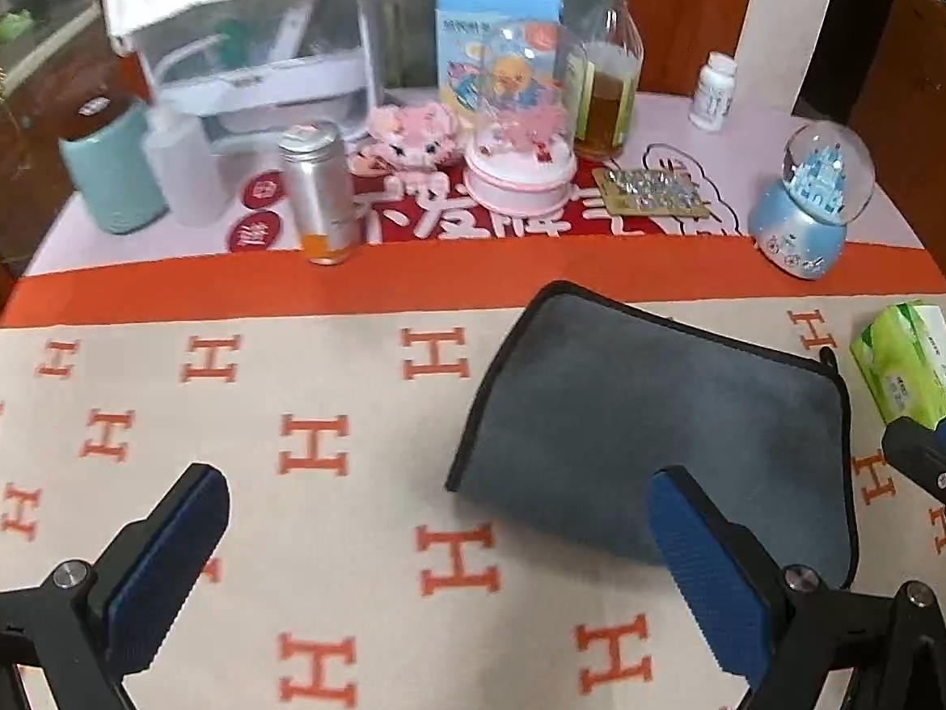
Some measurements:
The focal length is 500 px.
[request] would the can be more than 2 cm across
[reply] Yes
[request] Is the orange-and-cream H-pattern cloth farther from the camera than the can, or is it the other way around?
[reply] can
